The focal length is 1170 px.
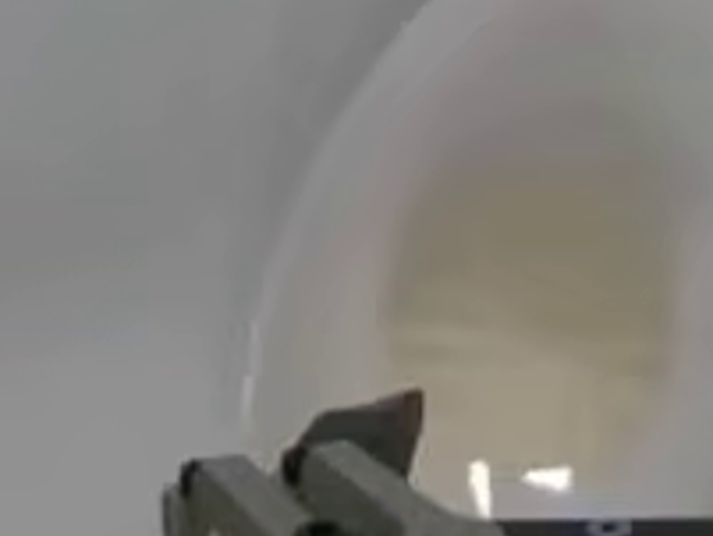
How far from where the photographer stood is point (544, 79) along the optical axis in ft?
1.034

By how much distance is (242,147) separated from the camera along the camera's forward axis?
33.1cm

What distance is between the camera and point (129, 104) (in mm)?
329

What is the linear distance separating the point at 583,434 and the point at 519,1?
0.125m

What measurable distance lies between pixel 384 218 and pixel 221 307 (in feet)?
0.169

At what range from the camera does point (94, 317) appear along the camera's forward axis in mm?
338

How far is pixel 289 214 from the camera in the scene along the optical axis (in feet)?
1.052

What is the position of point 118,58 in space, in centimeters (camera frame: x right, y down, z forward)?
(-6.1, -5.6, 32.7)

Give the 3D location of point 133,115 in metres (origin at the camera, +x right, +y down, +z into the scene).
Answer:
(-0.058, -0.042, 0.330)

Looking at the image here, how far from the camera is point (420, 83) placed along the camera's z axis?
30.9cm

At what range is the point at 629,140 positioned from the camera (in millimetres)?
324

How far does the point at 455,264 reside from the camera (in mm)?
328

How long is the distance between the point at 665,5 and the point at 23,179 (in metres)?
0.178

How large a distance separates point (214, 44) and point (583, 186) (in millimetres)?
108

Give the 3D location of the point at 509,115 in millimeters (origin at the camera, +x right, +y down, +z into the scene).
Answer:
(42, -42, 318)

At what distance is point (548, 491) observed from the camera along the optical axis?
34.0 centimetres

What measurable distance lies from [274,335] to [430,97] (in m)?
0.076

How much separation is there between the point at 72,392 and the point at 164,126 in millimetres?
75
